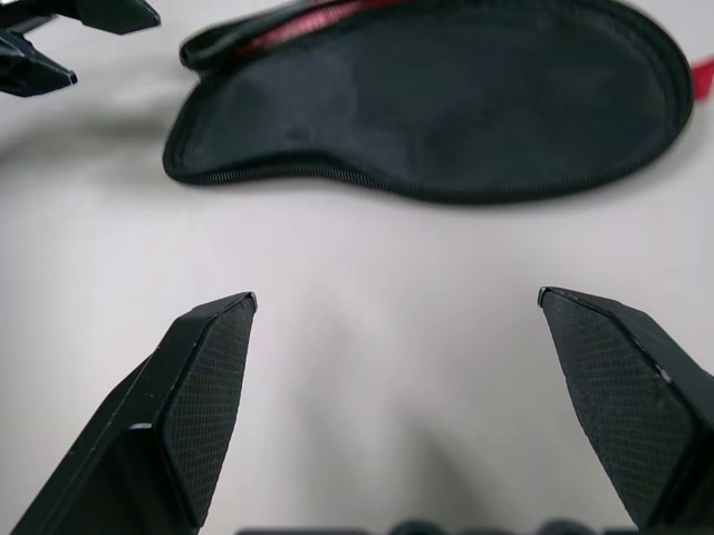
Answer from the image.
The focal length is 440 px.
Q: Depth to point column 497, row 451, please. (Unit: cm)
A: That's 12.8 cm.
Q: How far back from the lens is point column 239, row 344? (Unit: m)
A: 0.093 m, roughly.
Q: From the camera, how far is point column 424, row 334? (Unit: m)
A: Roughly 0.154 m.
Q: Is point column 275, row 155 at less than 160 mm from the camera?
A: No
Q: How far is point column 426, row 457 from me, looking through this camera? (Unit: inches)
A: That's 5.2 in.
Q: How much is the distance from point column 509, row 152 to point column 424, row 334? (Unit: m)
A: My estimate is 0.097 m.
